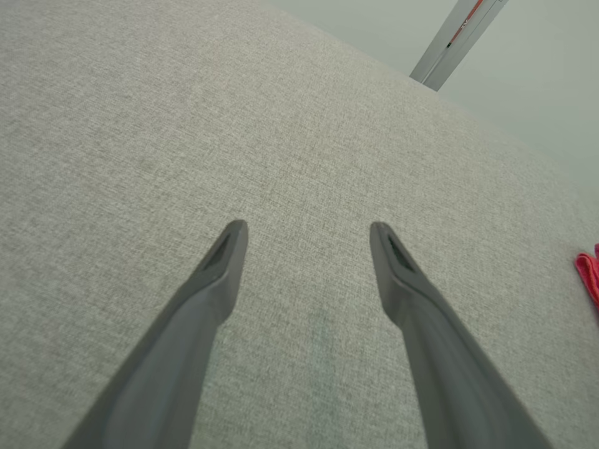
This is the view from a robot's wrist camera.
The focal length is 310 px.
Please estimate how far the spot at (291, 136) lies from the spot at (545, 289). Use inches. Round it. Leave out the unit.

8

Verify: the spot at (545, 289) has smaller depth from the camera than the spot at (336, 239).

no

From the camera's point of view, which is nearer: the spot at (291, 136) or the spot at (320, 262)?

spot at (320, 262)

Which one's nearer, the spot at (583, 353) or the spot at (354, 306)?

spot at (354, 306)

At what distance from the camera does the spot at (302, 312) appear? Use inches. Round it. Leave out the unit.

6

